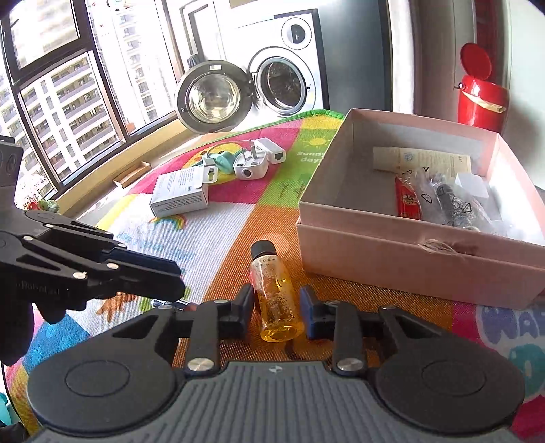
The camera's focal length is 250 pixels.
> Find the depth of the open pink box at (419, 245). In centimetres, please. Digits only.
13.6
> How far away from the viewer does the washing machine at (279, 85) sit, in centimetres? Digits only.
139.6
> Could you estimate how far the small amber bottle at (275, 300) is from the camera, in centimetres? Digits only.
12.8
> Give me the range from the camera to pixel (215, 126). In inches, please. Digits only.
60.4
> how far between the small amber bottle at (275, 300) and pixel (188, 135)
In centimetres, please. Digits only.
228.0
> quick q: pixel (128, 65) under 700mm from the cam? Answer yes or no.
no
